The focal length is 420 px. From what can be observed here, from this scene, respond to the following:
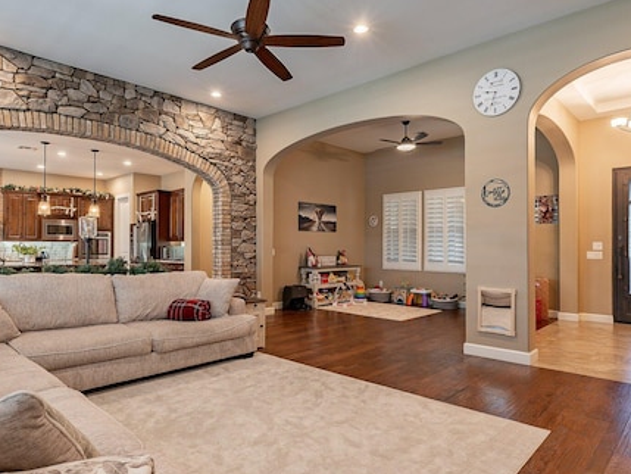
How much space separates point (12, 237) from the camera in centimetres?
931

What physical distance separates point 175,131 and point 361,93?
266 centimetres

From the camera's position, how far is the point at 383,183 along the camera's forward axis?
9171mm

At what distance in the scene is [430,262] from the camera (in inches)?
328

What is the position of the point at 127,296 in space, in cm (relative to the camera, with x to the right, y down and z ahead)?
(-179, 57, 394)

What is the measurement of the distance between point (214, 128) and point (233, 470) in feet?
17.3

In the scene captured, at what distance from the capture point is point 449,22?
13.3 feet

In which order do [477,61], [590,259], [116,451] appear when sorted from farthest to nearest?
[590,259] > [477,61] > [116,451]

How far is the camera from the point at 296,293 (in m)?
7.44

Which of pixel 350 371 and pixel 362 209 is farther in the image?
pixel 362 209

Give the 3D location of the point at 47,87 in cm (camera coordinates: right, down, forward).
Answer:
(-309, -172, 479)

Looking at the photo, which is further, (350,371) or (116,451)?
(350,371)

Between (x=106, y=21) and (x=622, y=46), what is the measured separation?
4.64 meters

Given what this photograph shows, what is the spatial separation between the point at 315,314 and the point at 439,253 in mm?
2848

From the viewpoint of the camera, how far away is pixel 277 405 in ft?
10.1

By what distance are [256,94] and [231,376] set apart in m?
3.90

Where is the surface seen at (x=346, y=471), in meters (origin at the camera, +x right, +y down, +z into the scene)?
(0.16, 1.24, 2.21)

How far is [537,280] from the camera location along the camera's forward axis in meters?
6.43

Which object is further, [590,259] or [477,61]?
[590,259]

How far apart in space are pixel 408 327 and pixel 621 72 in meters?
4.03

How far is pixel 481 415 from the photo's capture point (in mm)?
2939

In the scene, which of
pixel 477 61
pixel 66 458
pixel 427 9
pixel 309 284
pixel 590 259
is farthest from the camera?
pixel 309 284

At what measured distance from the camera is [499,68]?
4.35 m
